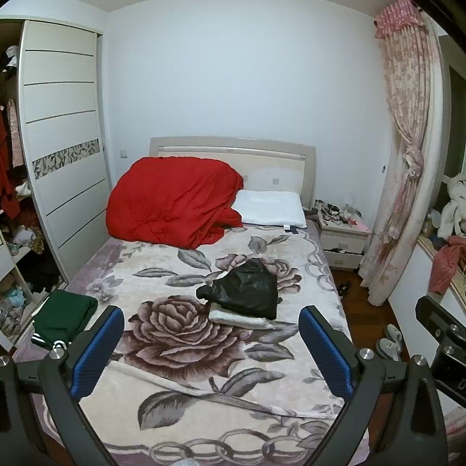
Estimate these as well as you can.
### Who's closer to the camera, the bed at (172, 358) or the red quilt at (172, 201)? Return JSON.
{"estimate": "bed"}

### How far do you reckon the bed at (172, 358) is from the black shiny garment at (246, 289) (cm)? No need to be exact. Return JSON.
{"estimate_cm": 39}

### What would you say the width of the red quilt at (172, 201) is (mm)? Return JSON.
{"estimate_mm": 870}

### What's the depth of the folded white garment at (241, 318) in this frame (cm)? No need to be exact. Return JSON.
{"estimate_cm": 80}

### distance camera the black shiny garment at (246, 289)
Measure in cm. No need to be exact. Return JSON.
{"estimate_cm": 84}

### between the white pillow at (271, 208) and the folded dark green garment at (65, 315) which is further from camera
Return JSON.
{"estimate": "white pillow"}

